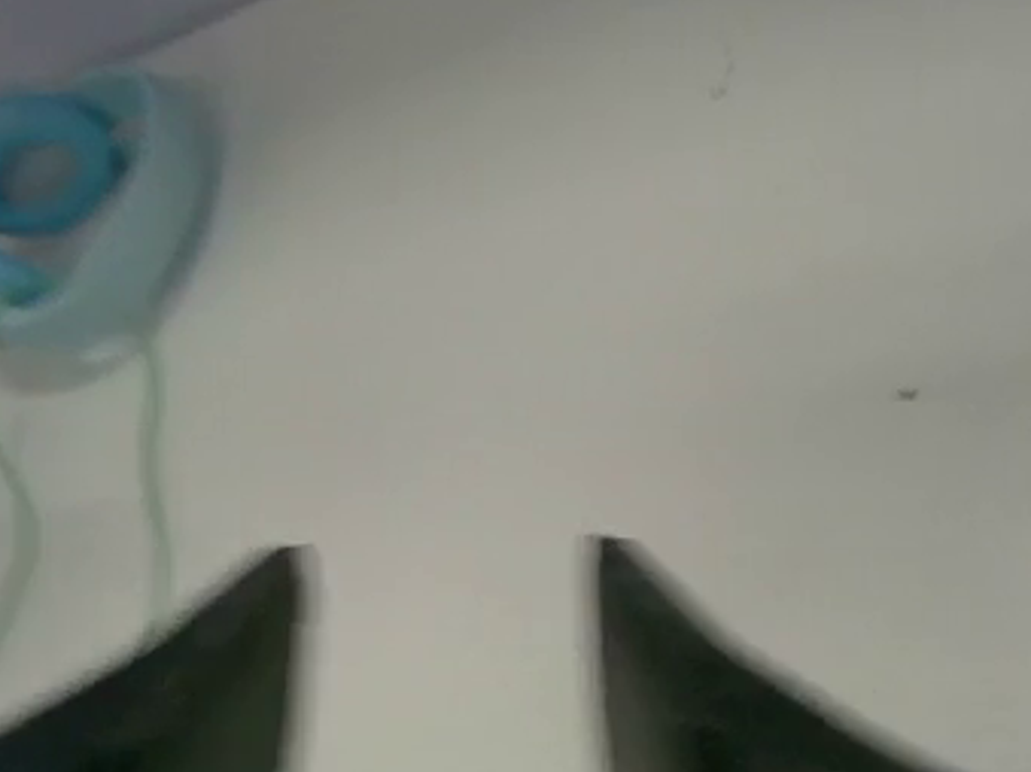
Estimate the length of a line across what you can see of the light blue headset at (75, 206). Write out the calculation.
True size ≈ 18.0 cm
Endpoints: (23, 348), (124, 74)
Apparent size = √((124 − 23)² + (348 − 74)²) = 292 px
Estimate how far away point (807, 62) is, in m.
0.507
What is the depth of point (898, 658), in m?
0.398
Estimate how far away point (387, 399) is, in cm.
57.5
